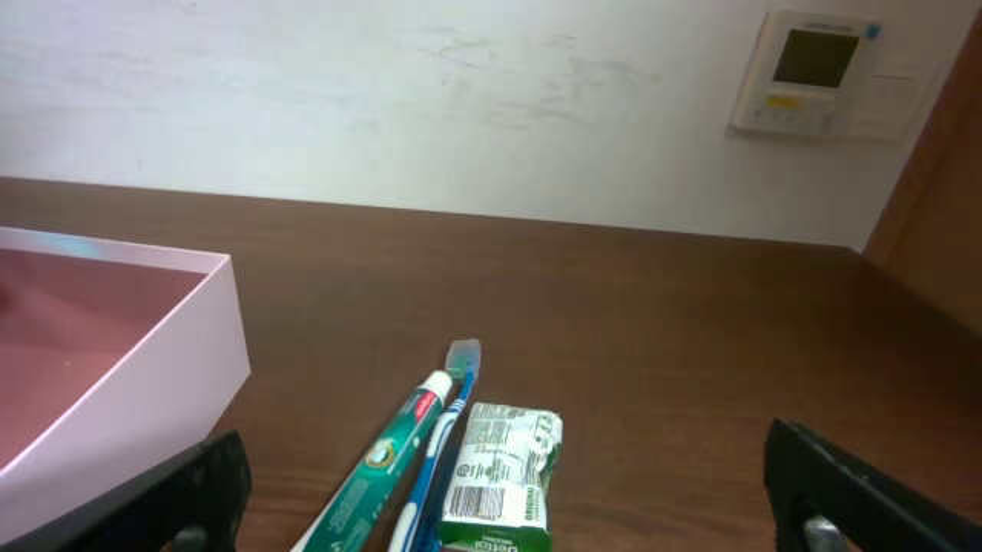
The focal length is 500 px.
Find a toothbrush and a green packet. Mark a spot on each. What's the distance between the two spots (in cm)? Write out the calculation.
Toothbrush: pixel (462, 365), depth ~ 35.4 cm
Green packet: pixel (493, 520), depth ~ 23.2 cm
Offset in the image plane ~ 5.4 cm
Depth offset = 35.4 - 23.2 = 12.2 cm
Straight-line distance = sqrt(offset in the image plane**2 + depth offset**2) = sqrt(5.4**2 + 12.2**2) = 13.3 cm
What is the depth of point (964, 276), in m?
0.554
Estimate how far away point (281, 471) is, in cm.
28.1
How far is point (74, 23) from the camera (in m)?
0.502
